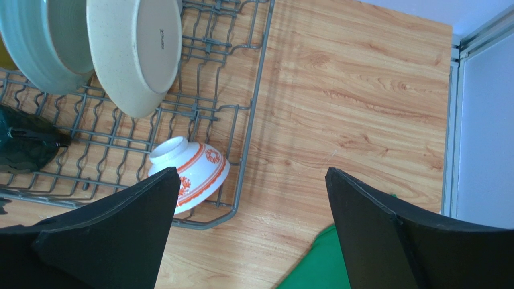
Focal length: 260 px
Along the approach axis only, how far from the fingertips to the small red-and-white bowl at pixel (189,174) (inches)?
3.0 inches.
Which side of the fingers is the small red-and-white bowl at pixel (189,174) on, and how far over (inches)?
Left: 2.8 inches.
